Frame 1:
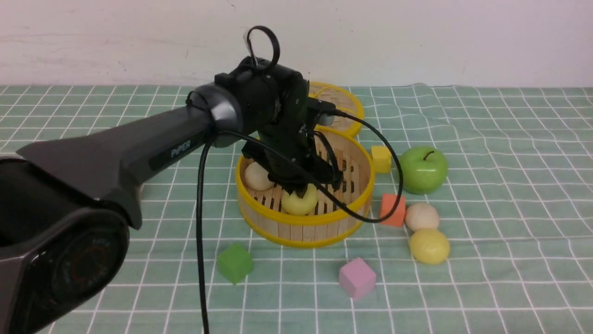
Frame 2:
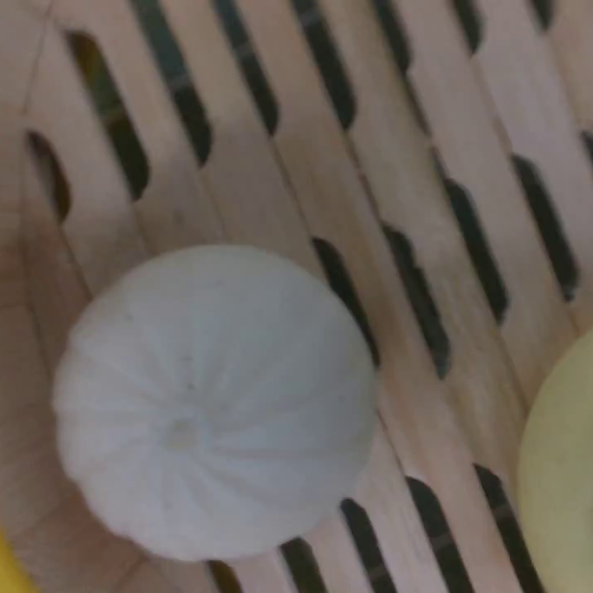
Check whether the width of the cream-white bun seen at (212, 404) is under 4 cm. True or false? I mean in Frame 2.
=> False.
